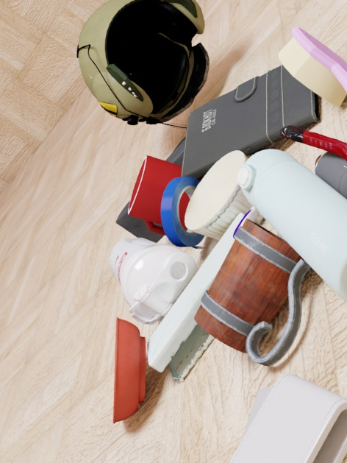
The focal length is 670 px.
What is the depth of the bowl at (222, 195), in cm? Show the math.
Edge pixels: (184, 221), (247, 159)
Real size across the view ≈ 11.0 cm
Size in the image = √((247 - 184)² + (221 - 159)²) = 88 px
Depth = focal length · real size / size in the image = 670 · 11.0 / 88 = 83.8 cm
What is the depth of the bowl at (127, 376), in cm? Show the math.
Edge pixels: (129, 321), (126, 419)
Real size across the view ≈ 11.5 cm
Size in the image = √((129 - 126)² + (419 - 321)²) = 98 px
Depth = focal length · real size / size in the image = 670 · 11.5 / 98 = 78.6 cm
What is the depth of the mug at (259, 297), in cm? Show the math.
Edge pixels: (285, 241), (233, 348)
Real size across the view ≈ 11.5 cm
Size in the image = √((285 - 233)² + (348 - 241)²) = 119 px
Depth = focal length · real size / size in the image = 670 · 11.5 / 119 = 64.7 cm
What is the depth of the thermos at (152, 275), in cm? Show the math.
Edge pixels: (109, 265), (196, 265)
Real size across the view ≈ 11.6 cm
Size in the image = 196 - 109 = 87 px
Depth = focal length · real size / size in the image = 670 · 11.6 / 87 = 89.3 cm
